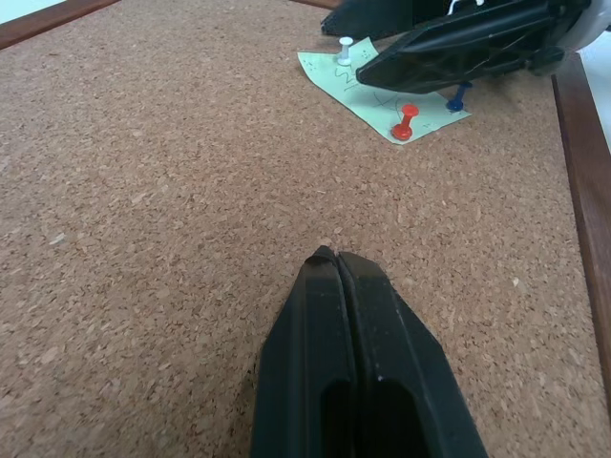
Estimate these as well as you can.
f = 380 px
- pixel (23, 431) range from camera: 3.0 inches
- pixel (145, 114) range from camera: 5.9 inches
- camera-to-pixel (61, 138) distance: 5.3 inches
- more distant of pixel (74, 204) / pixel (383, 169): pixel (383, 169)
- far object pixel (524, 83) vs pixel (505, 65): pixel (524, 83)
